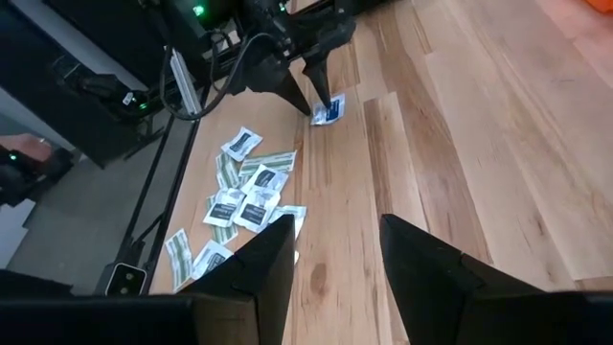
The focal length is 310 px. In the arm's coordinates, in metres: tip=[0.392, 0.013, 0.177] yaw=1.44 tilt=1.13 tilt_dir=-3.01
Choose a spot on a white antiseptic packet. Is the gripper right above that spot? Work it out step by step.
White antiseptic packet: at (247, 139)
Going straight down, the gripper lands at: (441, 334)
Offset right in the picture ≈ -0.215 m
Offset up in the picture ≈ 0.291 m
Picture right, in the arm's axes = (cos(yaw), sin(yaw)) = (cos(1.44), sin(1.44)) = (0.130, 0.991)
Picture up, in the arm's axes = (-sin(yaw), cos(yaw)) = (-0.991, 0.130)
Move = offset right · picture right + offset up · picture up = -0.215 · (0.130, 0.991) + 0.291 · (-0.991, 0.130) = (-0.316, -0.175) m
Goal = tip + move = (0.392, 0.013) + (-0.316, -0.175) = (0.076, -0.162) m
Length of the move = √((-0.316)² + (-0.175)²) = 0.361 m
Lined up (within 0.02 m)? 0.361 ≥ 0.02, so no
